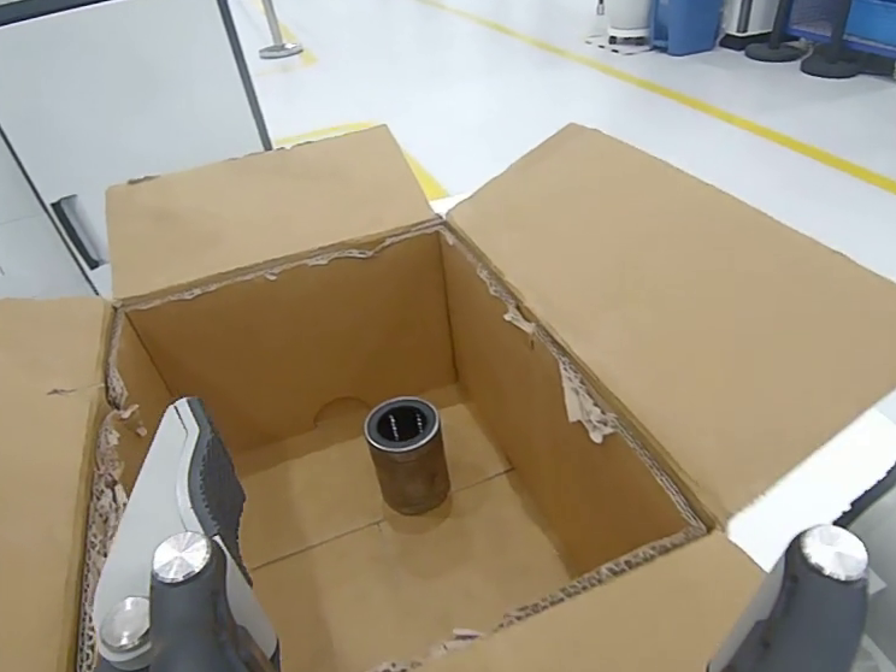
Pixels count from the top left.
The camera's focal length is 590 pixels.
If the robot picked up the cylinder, it would carry it to the box seen at (629, 349) by moving it to the right in the frame.
the depth move for the box seen at (629, 349) to reach the cylinder, relative to the camera, is farther
